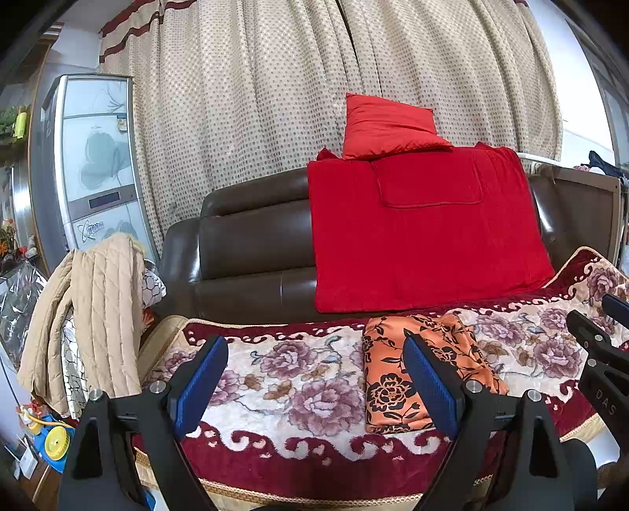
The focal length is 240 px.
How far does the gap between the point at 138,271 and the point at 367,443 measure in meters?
0.532

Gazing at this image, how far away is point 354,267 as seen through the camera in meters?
0.568

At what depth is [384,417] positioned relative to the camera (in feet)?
0.802

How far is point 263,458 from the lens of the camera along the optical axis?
241mm

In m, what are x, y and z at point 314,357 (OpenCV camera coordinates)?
(0.003, 0.161, 0.423)

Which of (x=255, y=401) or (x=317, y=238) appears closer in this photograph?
(x=255, y=401)

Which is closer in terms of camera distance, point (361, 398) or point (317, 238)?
point (361, 398)

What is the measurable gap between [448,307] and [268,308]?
0.432 meters

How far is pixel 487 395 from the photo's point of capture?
0.197ft

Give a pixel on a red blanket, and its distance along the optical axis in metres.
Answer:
[416, 235], 0.557 metres

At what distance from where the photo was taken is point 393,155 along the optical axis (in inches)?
23.80

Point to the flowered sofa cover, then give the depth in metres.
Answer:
[274, 377], 0.392 metres

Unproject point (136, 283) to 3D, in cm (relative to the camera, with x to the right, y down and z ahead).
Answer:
(-36.7, 2.9, 40.2)

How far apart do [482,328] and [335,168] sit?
0.546 metres

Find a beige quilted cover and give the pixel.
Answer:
[91, 314]

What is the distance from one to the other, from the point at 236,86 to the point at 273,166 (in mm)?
361

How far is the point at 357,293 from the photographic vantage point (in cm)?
55.3

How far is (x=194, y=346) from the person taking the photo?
1.726 feet

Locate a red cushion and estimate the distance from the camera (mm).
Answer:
[385, 125], 624 mm

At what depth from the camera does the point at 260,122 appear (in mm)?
719

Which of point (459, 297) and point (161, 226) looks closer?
point (459, 297)
